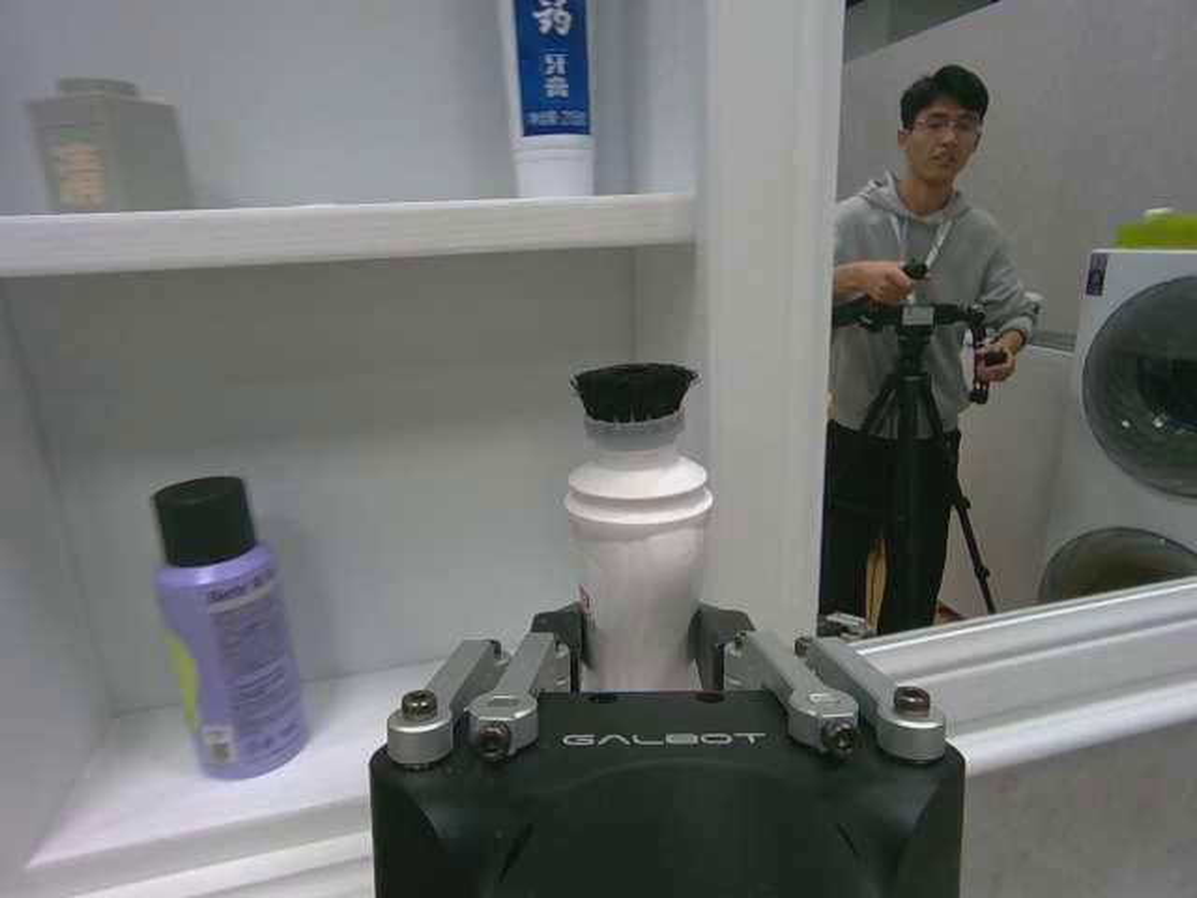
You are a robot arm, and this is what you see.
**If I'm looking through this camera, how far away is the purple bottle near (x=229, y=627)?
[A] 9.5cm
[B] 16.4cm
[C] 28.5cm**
[C] 28.5cm

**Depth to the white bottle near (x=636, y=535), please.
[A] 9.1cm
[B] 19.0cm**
[B] 19.0cm

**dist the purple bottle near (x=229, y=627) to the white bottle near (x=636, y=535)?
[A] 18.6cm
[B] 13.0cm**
[A] 18.6cm

